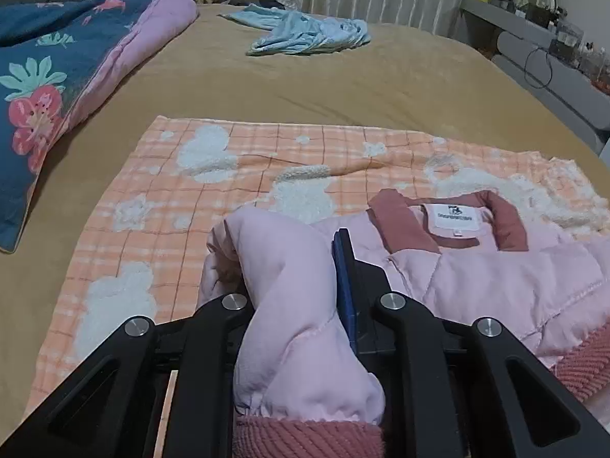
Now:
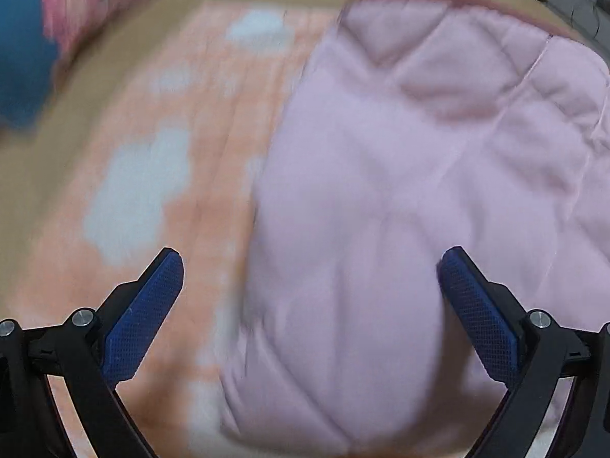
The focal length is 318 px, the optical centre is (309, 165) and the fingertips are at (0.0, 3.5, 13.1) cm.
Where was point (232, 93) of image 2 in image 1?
[183, 229]
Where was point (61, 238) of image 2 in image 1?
[61, 359]
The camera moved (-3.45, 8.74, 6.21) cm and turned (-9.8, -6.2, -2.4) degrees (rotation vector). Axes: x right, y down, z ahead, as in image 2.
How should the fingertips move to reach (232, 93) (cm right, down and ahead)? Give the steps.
In image 1: (183, 229)
Lens distortion: too large to triangulate
Estimated depth ≈ 33.3 cm
Right of the camera ≈ -8.4 cm
Down from the camera ≈ -7.8 cm
From the fingertips = (right, down, depth) − fingertips = (-8.4, -7.8, 33.3) − (0.0, 3.5, 13.1) = (-8.4, -11.3, 20.2) cm
Is that point where the fingertips would close? no
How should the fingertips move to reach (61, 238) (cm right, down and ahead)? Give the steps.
In image 1: (61, 359)
Lens distortion: too large to triangulate
Estimated depth ≈ 20.0 cm
Right of the camera ≈ -20.8 cm
Down from the camera ≈ 6.1 cm
From the fingertips = (right, down, depth) − fingertips = (-20.8, 6.1, 20.0) − (0.0, 3.5, 13.1) = (-20.8, 2.6, 6.9) cm
Is that point where the fingertips would close? no
